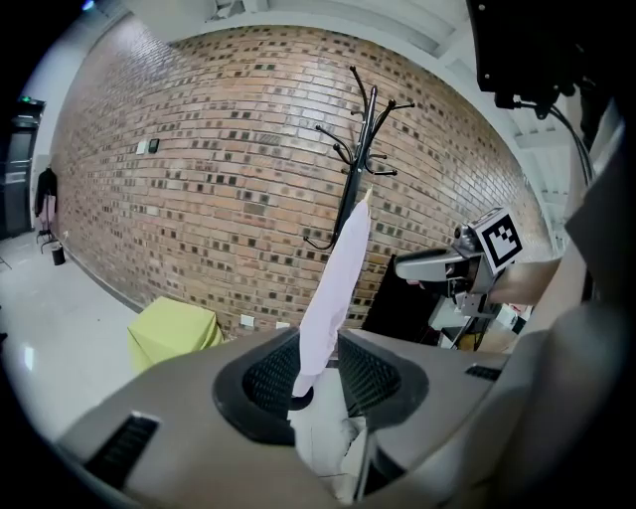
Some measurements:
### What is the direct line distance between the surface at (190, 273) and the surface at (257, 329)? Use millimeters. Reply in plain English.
The distance of the surface at (190, 273) from the surface at (257, 329) is about 671 mm.

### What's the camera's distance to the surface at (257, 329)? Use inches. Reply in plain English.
The surface at (257, 329) sits 42.8 in from the camera.

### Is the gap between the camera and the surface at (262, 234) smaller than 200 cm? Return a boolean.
true

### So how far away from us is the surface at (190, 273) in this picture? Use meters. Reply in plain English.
The distance from the camera to the surface at (190, 273) is 0.888 m.

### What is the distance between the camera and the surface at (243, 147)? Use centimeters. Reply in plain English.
The surface at (243, 147) lies at roughly 71.2 cm from the camera.

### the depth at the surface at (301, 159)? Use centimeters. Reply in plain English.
Relative to the camera, the surface at (301, 159) sits at a depth of 76.4 cm.

